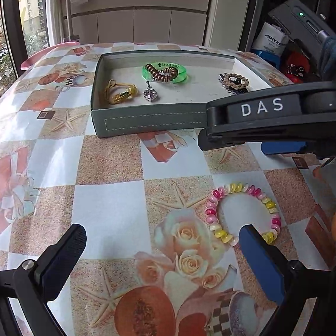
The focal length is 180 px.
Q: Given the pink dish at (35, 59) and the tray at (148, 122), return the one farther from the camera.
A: Between the pink dish at (35, 59) and the tray at (148, 122), the more distant from the lens is the pink dish.
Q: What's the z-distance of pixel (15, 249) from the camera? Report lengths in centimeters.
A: Pixel (15, 249) sits 10 cm from the camera.
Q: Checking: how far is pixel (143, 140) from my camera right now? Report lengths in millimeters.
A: In camera coordinates, pixel (143, 140) has a depth of 194 mm.
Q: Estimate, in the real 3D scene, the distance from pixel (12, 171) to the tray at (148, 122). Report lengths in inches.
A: As the crow flies, pixel (12, 171) to the tray at (148, 122) is 6 in.
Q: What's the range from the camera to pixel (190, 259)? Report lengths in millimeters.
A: The distance between the lens and pixel (190, 259) is 123 mm.
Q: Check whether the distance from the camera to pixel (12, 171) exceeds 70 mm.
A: Yes
